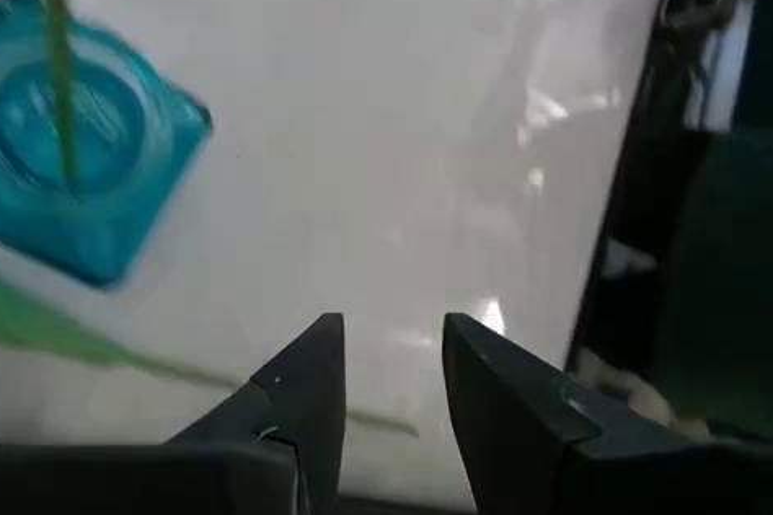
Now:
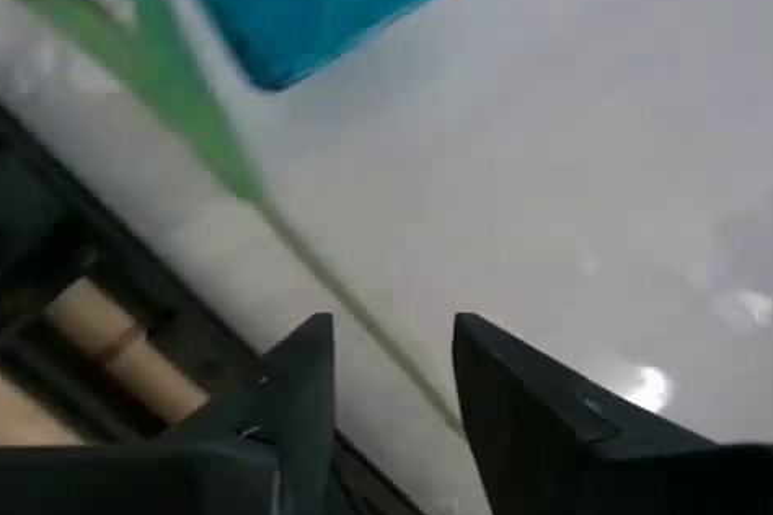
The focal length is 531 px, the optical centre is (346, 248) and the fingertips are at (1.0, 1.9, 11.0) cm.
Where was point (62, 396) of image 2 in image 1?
out of view
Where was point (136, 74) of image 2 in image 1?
out of view
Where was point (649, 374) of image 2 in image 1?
[493, 304]
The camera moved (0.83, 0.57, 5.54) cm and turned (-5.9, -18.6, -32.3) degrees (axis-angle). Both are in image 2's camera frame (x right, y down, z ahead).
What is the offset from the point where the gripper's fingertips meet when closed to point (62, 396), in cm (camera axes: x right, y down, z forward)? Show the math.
Same point in image 1: out of view, so can't triangulate
Depth ≈ 20.5 cm
Right of the camera ≈ -11.1 cm
Down from the camera ≈ 5.8 cm
Offset = (right, down, depth) − fingertips = (-11.1, 5.8, 20.5) − (1.0, 1.9, 11.0) = (-12.1, 3.9, 9.5) cm
Between the fingers? no
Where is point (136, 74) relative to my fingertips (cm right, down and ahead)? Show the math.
Same point in image 1: out of view, so can't triangulate
Depth ≈ 18.9 cm
Right of the camera = (x − centre x) × depth / focal length = (136 − 346) × 18.9 / 531 = -7.5 cm
Down from the camera = (y − centre y) × depth / focal length = (74 − 248) × 18.9 / 531 = -6.2 cm
Offset = (right, down, depth) − fingertips = (-7.5, -6.2, 18.9) − (1.0, 1.9, 11.0) = (-8.5, -8.1, 7.9) cm
Between the fingers? no
